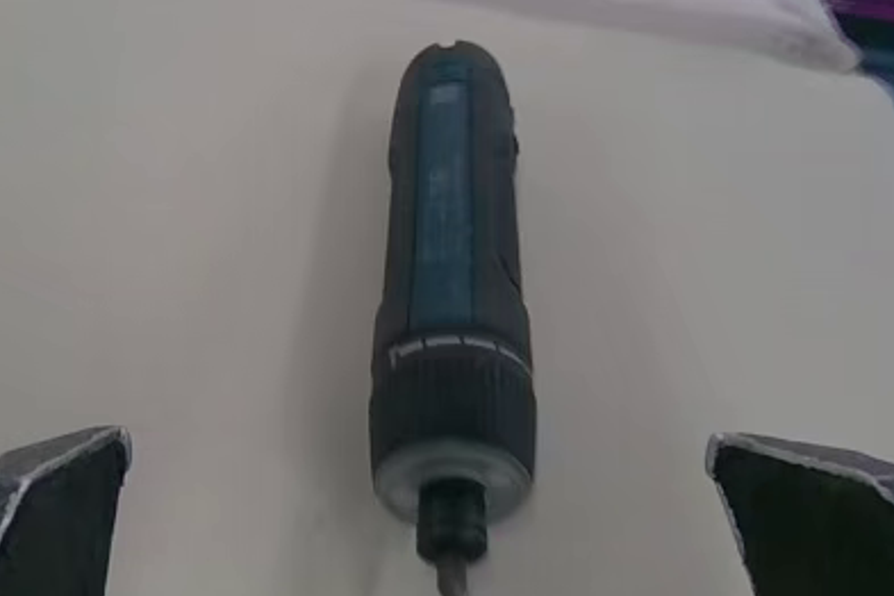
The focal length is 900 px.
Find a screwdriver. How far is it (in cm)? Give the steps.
Location: (451, 403)
Edge pixels: (371, 456), (533, 456)
Span in pixels = 533 - 371 = 162 px
True span ≈ 3.2 cm
Distance = focal length * true span / span in pixels = 900 * 3.2 / 162 = 17.8 cm
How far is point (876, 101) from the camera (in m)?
0.379
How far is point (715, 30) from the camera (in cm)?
39.2
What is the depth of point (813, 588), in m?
0.084
